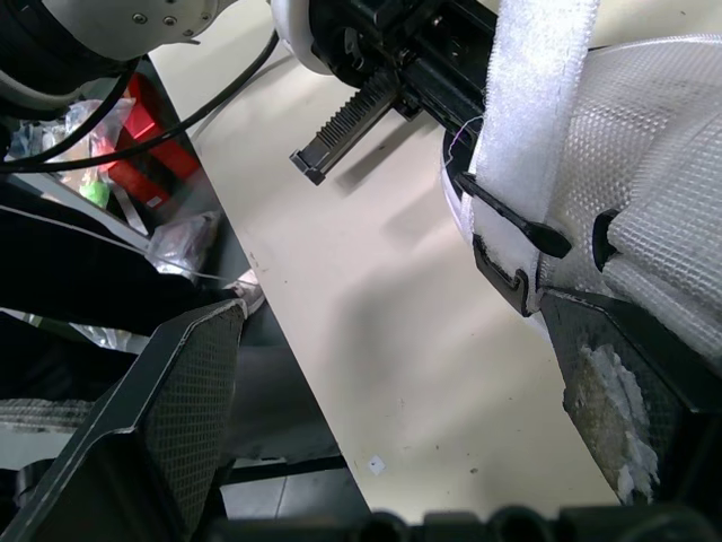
How far from the camera would you say the spot at pixel 622,217 is (cm)? Roughly is fine.
Answer: 8 cm
Tell me how far into the scene the spot at pixel 636,390 sits, measured from the camera. Give it in cm. Roughly is fine.
Answer: 6 cm
Please tell me the depth of the spot at pixel 203,390 as seen from the camera. Give it in cm. Roughly is fine.
Answer: 8 cm
Let me know the depth of the spot at pixel 593,177. Give it in cm. Roughly is fine.
Answer: 8 cm
Can you tell how far the spot at pixel 683,78 is from the camera (cm)? Roughly is fine.
Answer: 8 cm
Camera distance of the spot at pixel 525,246 (cm)? Roughly is fine.
Answer: 9 cm
